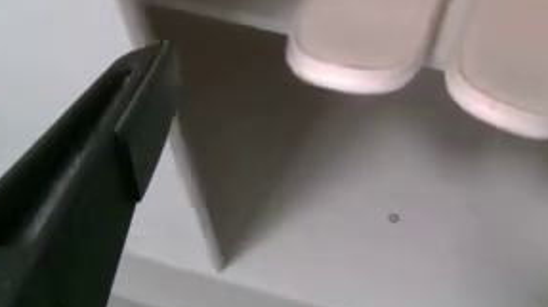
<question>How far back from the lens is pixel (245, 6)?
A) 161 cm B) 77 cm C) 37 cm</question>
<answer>C</answer>
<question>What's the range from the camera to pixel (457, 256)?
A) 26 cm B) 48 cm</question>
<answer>B</answer>
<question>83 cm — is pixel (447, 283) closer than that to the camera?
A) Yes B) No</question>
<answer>A</answer>
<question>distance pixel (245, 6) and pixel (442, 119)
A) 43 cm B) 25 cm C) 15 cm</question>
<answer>B</answer>
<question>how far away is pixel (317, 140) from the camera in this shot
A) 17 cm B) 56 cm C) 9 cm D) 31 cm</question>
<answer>B</answer>
